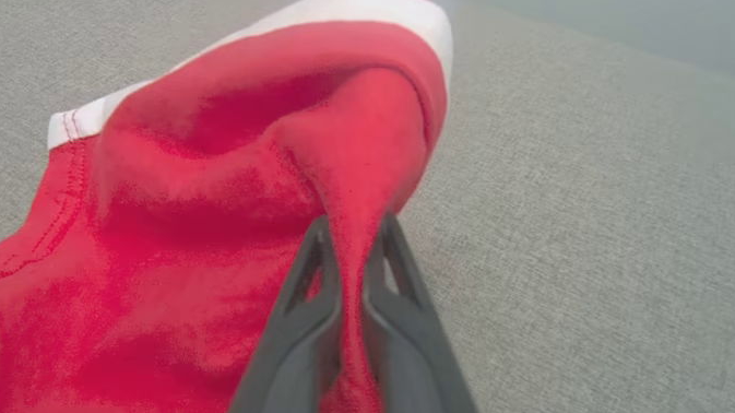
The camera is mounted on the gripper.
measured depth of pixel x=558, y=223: 240 mm
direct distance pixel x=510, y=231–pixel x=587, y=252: 32 mm
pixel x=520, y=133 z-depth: 280 mm
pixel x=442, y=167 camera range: 261 mm
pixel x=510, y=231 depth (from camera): 236 mm
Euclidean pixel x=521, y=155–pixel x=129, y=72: 228 mm
